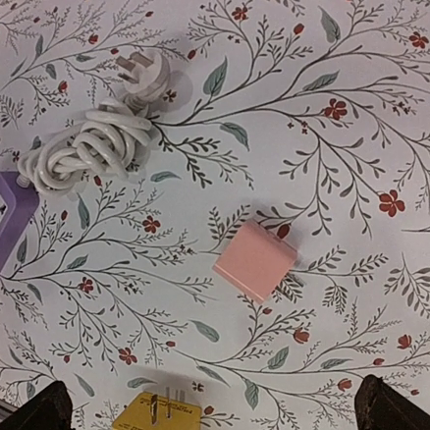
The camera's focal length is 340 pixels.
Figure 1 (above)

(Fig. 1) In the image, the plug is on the left.
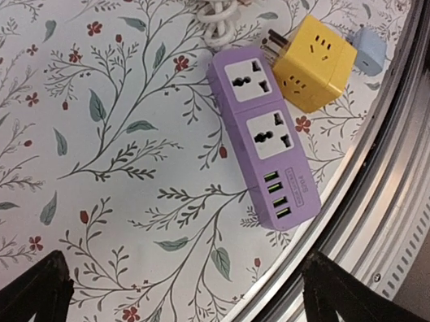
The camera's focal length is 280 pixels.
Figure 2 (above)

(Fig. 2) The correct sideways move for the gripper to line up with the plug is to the right.
